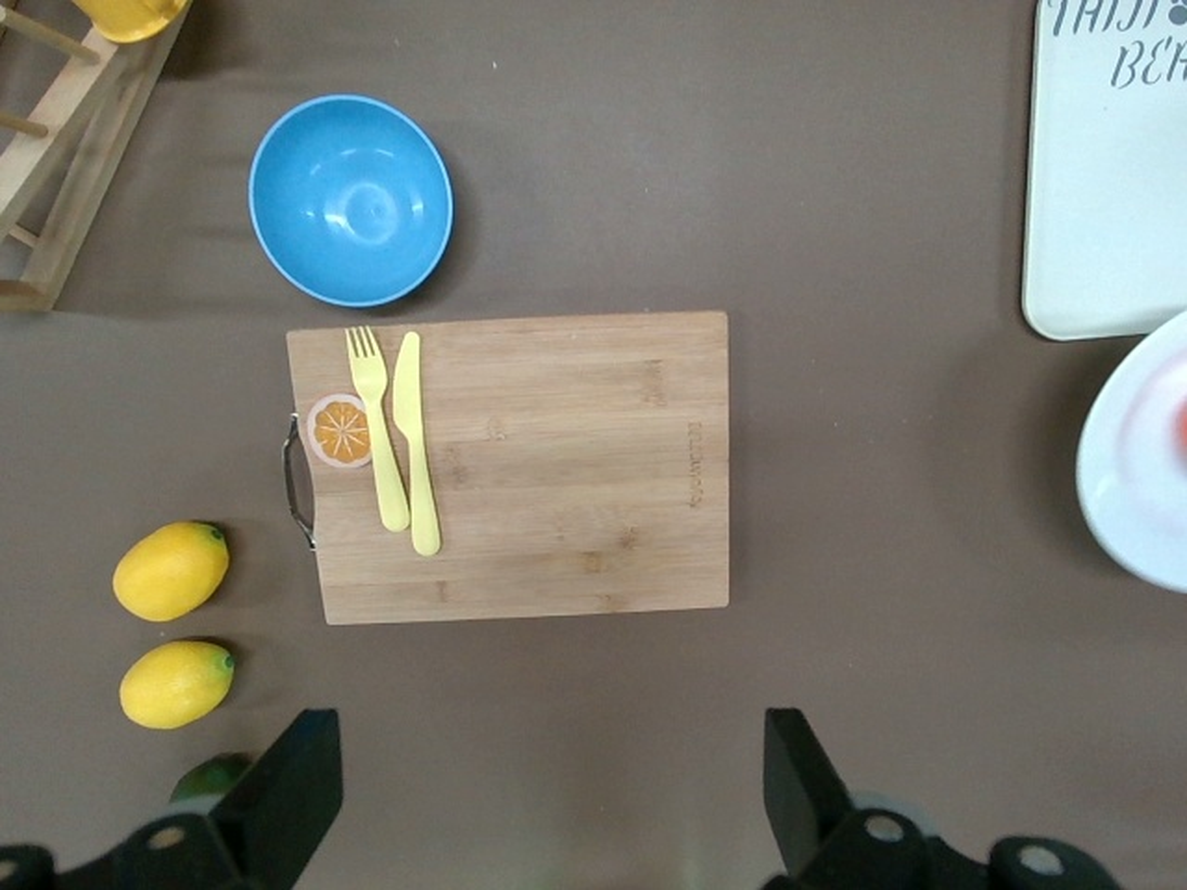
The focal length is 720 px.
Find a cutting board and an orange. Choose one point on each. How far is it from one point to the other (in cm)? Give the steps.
Cutting board: pixel (579, 431), depth ~ 55.0 cm
Orange: pixel (340, 440), depth ~ 54.4 cm
Difference across the image ~ 18.1 cm
Depth difference = 55.0 - 54.4 = 0.6 cm
Distance = sqrt(difference across the image**2 + depth difference**2) = sqrt(18.1**2 + 0.6**2) = 18.1 cm
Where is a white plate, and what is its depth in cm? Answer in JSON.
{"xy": [1132, 462], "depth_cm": 56.9}
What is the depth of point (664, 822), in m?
0.640
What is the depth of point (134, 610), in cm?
53.1
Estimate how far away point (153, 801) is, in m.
0.624
